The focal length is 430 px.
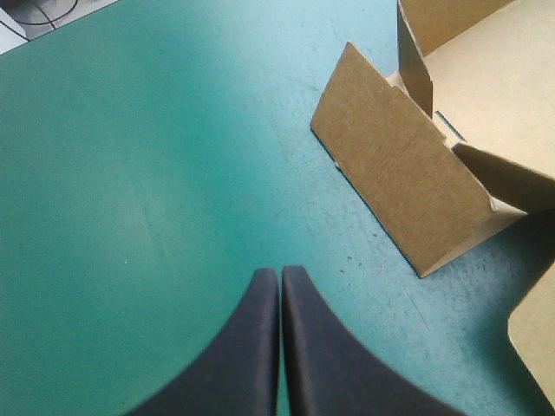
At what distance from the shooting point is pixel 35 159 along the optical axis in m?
0.493

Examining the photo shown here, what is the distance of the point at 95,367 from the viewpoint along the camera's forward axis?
38.6cm

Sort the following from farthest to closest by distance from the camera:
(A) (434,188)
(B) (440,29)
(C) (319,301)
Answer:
1. (B) (440,29)
2. (A) (434,188)
3. (C) (319,301)

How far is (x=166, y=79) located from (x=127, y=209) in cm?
16.0

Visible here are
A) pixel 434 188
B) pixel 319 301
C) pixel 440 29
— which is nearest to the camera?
pixel 319 301

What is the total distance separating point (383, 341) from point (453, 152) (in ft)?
0.517

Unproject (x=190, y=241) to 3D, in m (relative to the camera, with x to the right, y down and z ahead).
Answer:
(-0.080, 0.053, 0.411)

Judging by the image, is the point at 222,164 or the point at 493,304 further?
the point at 222,164

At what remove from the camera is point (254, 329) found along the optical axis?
8.4cm

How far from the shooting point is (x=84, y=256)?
1.414 ft

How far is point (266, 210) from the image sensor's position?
0.407m

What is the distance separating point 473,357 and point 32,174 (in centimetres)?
47.2

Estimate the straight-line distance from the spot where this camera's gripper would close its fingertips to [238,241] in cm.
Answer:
28.3

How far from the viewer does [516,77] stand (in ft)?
1.305

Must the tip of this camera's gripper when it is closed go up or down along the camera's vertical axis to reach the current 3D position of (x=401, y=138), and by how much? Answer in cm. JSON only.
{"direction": "up", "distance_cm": 6.9}

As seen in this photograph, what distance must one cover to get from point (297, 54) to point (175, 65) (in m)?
0.143

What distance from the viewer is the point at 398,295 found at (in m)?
0.351

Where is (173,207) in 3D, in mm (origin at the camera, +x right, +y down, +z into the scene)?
(-101, 21, 429)

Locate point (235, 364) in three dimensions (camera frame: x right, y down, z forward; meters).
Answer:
(-0.006, 0.030, 0.072)

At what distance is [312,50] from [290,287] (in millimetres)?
404

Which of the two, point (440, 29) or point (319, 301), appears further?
point (440, 29)

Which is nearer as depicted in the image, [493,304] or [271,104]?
[493,304]

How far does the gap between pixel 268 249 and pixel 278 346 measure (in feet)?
0.946

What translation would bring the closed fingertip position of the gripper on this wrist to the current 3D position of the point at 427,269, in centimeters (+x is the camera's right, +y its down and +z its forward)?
(12.0, 3.4, 22.3)

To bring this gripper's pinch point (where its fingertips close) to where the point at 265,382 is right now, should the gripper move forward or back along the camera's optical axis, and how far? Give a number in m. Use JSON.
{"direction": "back", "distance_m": 0.053}

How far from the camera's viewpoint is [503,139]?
0.378m

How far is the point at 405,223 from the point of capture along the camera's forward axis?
349 millimetres
